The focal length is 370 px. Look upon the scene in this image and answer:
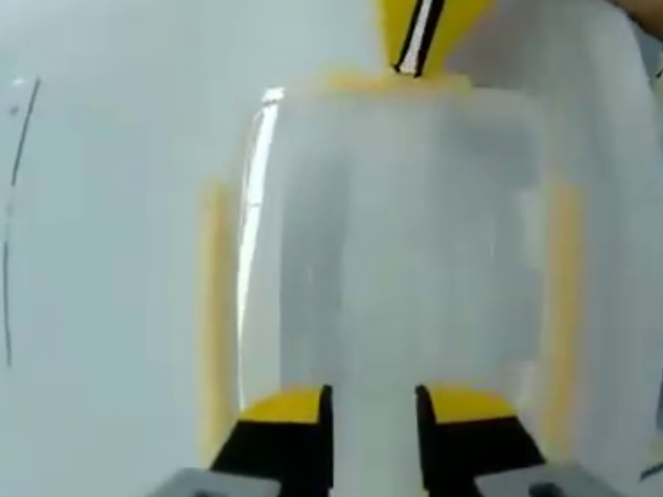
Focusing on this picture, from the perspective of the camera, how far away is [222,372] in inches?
8.54

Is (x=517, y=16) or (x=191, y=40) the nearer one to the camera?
(x=517, y=16)

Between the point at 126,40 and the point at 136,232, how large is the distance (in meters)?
0.174

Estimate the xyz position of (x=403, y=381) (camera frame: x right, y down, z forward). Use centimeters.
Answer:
(4.0, 7.7, 20.0)

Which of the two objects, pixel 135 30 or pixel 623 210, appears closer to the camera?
pixel 623 210

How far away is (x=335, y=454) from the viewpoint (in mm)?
203

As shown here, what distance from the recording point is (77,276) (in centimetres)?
24.0

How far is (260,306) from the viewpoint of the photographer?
21.5 centimetres

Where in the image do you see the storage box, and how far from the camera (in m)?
[396,269], 0.204 m

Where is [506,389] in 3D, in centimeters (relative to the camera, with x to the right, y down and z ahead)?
(10.2, 8.7, 19.0)

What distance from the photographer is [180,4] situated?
0.793 ft

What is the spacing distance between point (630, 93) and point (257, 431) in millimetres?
300

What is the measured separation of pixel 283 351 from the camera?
0.694 feet

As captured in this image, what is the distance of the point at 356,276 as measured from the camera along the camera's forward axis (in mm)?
207

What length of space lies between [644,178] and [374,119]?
194 millimetres

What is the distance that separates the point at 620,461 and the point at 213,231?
1.083ft

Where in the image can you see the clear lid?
(396, 199)

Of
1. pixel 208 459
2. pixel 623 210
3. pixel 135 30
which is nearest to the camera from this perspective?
pixel 623 210

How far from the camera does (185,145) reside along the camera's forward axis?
229 mm
